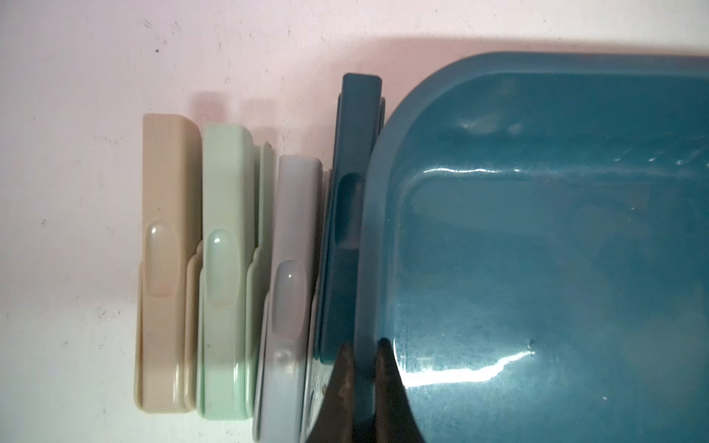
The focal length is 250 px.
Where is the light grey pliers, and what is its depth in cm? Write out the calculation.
Position in the image: (295, 230)
Endpoints: (267, 298), (310, 302)
Apparent span = sqrt((310 - 267)^2 + (302 - 298)^2) = 43 px
True span: about 2.1 cm
Distance = focal length * true span / apparent span = 250 * 2.1 / 43 = 12.2 cm
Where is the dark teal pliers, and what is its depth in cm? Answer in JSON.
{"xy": [346, 153], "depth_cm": 12.2}
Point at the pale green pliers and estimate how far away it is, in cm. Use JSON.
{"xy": [226, 213], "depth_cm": 11.7}
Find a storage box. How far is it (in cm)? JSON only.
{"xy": [537, 230], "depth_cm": 15.0}
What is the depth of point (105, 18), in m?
0.153
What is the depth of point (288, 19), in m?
0.156
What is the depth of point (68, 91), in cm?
15.0
